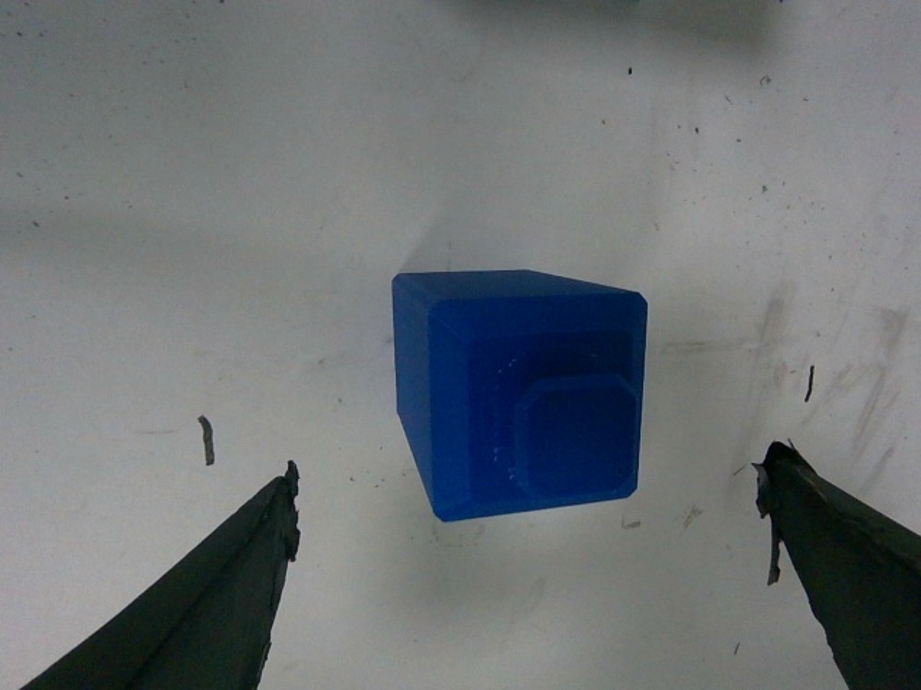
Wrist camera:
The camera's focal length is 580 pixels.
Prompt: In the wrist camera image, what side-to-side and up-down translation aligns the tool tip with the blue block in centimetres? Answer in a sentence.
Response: The end effector points straight at the blue block after shifting 0.3 cm to the right and 1.4 cm up.

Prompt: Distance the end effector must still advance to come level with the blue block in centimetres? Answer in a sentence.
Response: The gripper's remaining advance to be level with the blue block is 1.7 cm.

